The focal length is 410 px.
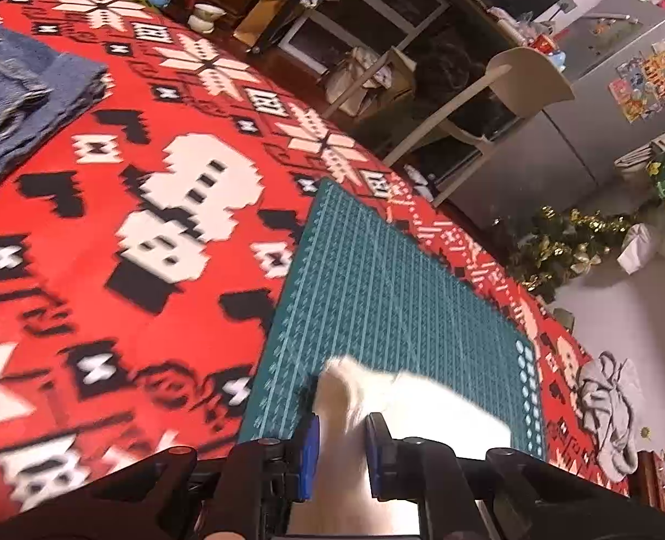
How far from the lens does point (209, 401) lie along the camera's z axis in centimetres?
16.9

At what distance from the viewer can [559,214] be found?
152.2cm

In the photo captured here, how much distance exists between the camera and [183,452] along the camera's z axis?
0.088m

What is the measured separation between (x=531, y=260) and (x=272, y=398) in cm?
159.9

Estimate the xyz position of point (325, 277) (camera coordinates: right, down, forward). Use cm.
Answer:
(-0.4, 0.5, 25.9)

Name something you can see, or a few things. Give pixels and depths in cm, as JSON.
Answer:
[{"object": "shared green mat", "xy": [391, 297], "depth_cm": 29.2}]

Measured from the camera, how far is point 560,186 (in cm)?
160.1

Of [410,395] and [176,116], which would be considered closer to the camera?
[410,395]

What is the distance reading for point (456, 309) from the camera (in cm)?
34.5

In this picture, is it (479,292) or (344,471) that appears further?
(479,292)

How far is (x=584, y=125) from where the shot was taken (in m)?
1.373

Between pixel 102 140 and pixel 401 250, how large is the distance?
0.241 meters

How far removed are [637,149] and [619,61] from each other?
41.6 centimetres

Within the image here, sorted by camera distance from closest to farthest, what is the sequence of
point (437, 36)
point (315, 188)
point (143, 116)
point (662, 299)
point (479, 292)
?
point (143, 116) < point (315, 188) < point (479, 292) < point (662, 299) < point (437, 36)

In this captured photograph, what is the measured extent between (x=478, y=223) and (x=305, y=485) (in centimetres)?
188.5

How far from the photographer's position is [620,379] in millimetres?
445

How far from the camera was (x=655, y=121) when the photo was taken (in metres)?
1.227

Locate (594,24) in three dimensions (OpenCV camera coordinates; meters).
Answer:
(1.155, -1.184, 1.322)
